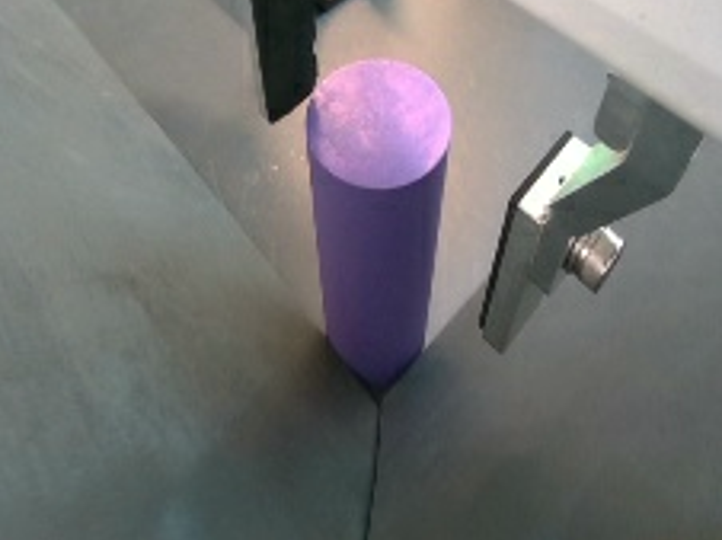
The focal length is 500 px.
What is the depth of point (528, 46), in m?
0.351
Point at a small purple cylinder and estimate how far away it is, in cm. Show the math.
Location: (378, 129)
Edge pixels: (317, 225), (436, 225)
Size in the image = 436 - 317 = 119 px
Physical size ≈ 4.2 cm
Depth = focal length × physical size / size in the image = 500 × 4.2 / 119 = 17.6 cm
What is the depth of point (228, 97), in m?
0.332
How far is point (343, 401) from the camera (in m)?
0.206
